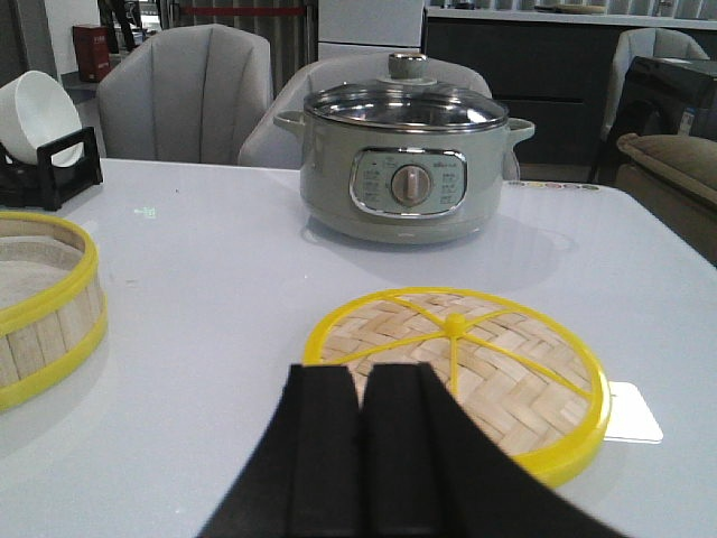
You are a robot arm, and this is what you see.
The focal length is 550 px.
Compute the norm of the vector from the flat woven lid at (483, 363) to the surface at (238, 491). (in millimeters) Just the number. 319
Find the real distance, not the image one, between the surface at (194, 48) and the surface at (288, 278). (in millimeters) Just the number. 1144
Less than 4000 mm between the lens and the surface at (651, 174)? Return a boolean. True
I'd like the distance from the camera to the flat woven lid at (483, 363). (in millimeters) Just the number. 375
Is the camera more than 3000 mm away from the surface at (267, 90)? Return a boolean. False
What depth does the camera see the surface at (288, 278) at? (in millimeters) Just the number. 550
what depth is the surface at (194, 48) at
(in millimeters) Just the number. 1473
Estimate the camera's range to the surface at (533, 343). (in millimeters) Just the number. 408
